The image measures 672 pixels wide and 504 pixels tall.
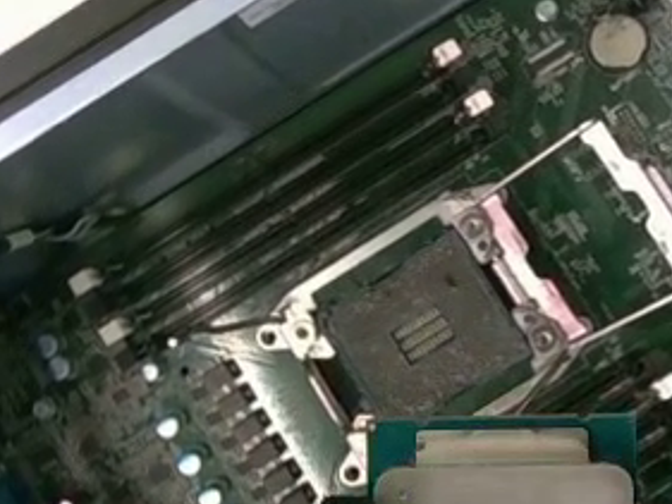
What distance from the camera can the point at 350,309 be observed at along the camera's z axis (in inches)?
13.30

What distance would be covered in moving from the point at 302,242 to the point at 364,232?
0.073 ft

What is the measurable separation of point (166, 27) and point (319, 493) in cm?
19.8

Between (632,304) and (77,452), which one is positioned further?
(77,452)

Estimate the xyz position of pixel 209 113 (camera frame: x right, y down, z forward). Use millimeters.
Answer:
(-38, -43, 297)

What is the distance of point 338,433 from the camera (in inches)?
13.38

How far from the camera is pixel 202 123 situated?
302mm

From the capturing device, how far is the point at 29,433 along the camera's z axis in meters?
0.356

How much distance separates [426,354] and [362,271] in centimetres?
3.7

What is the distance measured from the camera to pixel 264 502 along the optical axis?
0.344 m

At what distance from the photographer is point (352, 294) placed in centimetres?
33.8

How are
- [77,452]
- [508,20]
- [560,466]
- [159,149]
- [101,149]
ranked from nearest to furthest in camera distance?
[560,466], [101,149], [159,149], [508,20], [77,452]

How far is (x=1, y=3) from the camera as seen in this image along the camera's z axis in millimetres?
381

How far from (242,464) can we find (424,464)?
19.4cm

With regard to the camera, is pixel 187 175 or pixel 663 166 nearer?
pixel 663 166

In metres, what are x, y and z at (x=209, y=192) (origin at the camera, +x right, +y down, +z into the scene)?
(-0.044, -0.022, 0.346)

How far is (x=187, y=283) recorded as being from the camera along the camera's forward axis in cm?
34.6

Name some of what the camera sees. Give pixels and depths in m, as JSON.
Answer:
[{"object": "cpu cover", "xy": [658, 206], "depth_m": 0.277}]
